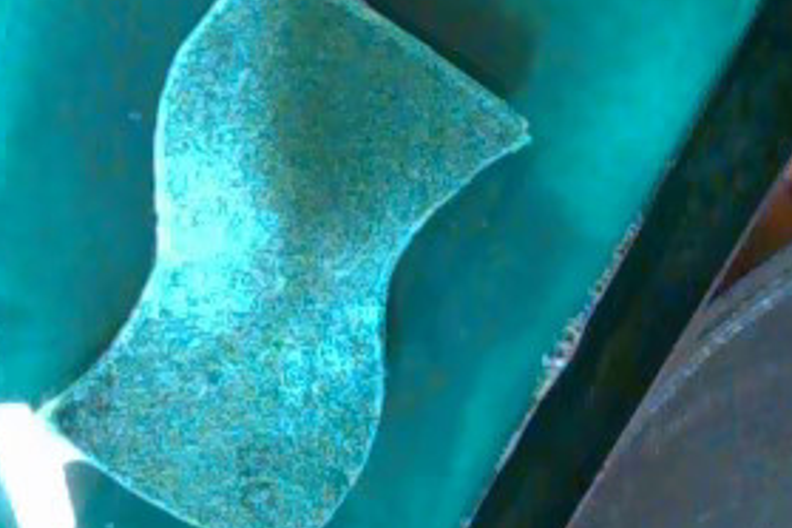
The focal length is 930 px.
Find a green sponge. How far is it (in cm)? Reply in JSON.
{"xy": [271, 262], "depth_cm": 21.9}
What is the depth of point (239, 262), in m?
0.22
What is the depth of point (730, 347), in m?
0.23
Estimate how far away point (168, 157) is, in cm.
21.2
